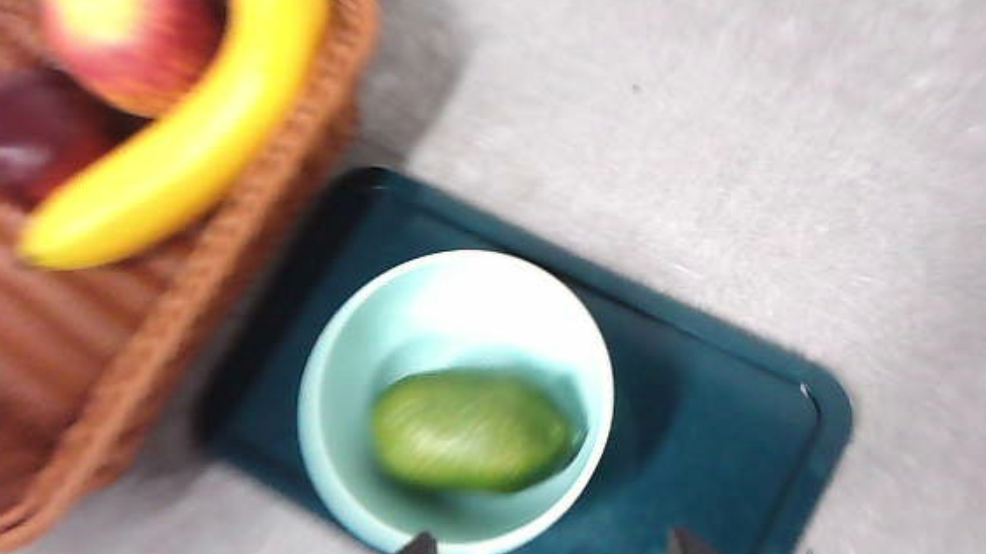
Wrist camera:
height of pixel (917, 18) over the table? 0.0 cm
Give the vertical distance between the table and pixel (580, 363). 4.0 cm
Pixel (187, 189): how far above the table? 4.7 cm
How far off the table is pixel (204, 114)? 6.1 cm
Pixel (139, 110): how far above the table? 4.1 cm
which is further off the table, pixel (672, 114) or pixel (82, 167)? pixel (82, 167)
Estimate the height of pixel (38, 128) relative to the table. 6.3 cm
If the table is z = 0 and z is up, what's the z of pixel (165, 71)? 5.7 cm
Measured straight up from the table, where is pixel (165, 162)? 5.7 cm
